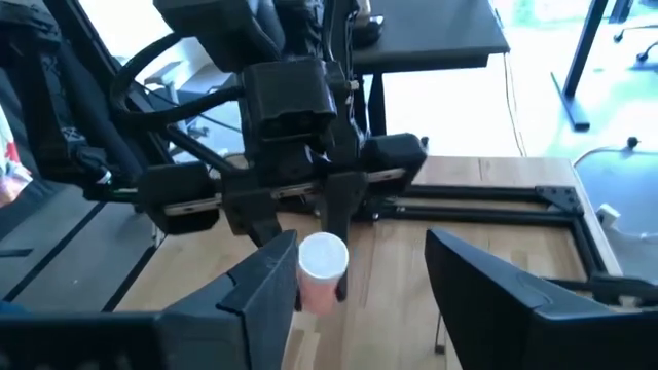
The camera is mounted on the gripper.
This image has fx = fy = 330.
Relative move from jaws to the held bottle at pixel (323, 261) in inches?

0.7 inches to the left / 1.6 inches down / 2.0 inches forward

